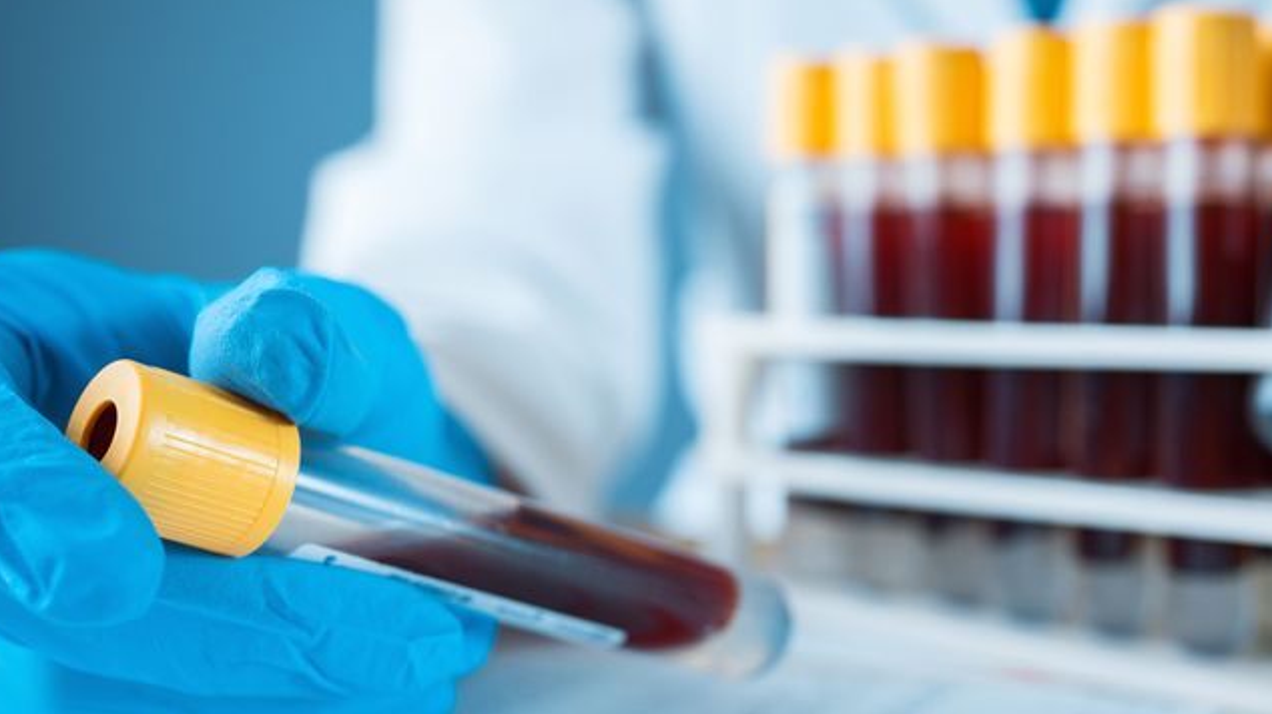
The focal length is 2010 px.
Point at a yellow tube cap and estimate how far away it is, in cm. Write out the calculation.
Location: (189, 456)
Edge pixels: (85, 390), (283, 514)
Apparent size = sqrt((283 - 85)^2 + (514 - 390)^2) = 234 px
Actual size: about 2.5 cm
Depth = focal length * actual size / apparent size = 2010 * 2.5 / 234 = 21.5 cm
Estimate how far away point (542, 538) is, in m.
0.252
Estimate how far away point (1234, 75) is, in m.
0.289
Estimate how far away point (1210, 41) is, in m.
0.288
